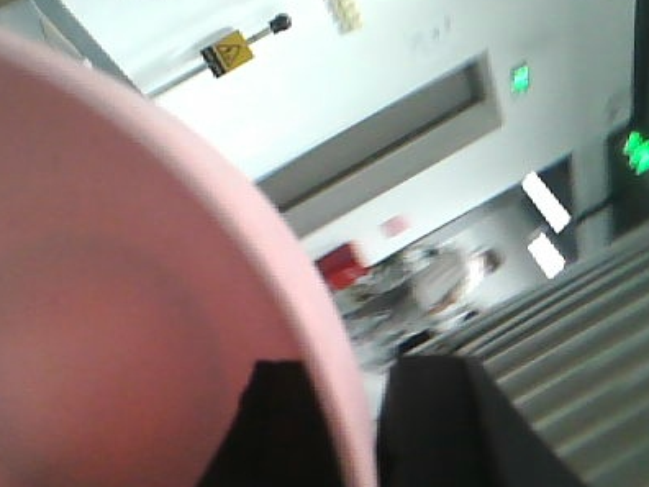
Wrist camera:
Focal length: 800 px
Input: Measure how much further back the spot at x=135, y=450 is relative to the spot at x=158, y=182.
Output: roughly 1.2 in
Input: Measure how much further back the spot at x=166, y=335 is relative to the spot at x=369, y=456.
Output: roughly 2.2 in
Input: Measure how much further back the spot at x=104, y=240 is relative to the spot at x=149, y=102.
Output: roughly 1.4 in
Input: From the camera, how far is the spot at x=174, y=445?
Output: roughly 6.0 in
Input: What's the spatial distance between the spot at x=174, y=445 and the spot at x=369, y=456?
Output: roughly 2.7 in
